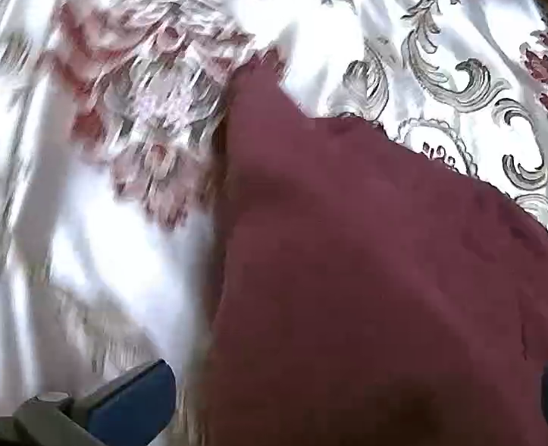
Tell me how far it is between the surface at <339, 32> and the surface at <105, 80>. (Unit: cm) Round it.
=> around 17 cm
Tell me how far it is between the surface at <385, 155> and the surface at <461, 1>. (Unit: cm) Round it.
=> around 21 cm
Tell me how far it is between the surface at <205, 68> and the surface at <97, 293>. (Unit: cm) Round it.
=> around 16 cm
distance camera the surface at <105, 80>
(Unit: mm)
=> around 300 mm
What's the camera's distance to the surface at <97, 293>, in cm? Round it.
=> around 23 cm
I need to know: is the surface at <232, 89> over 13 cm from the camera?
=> yes
